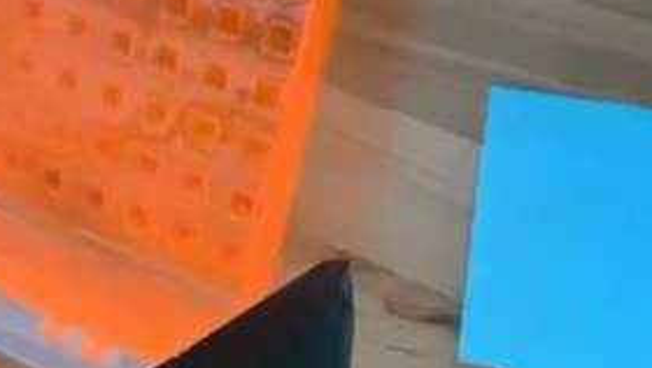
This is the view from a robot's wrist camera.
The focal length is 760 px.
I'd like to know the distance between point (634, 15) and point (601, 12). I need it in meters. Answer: 0.008
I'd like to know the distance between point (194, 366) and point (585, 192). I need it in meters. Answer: 0.140
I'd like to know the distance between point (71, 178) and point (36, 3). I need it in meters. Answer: 0.057
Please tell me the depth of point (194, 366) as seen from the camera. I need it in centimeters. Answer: 7.6
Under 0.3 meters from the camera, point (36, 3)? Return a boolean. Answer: True
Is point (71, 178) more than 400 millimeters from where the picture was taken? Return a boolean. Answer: False
